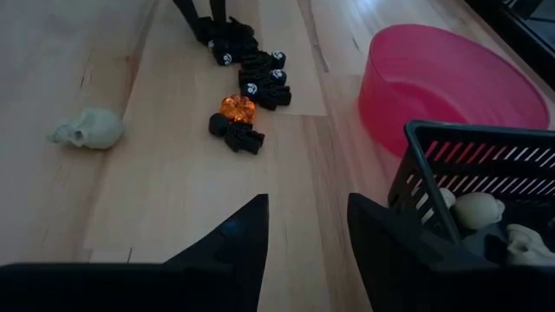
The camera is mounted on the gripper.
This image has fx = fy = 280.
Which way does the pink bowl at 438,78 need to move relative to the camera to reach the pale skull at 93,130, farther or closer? closer
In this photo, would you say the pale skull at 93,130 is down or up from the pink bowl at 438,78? down
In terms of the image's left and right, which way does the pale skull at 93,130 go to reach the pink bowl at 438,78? right
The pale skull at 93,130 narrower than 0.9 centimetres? No.
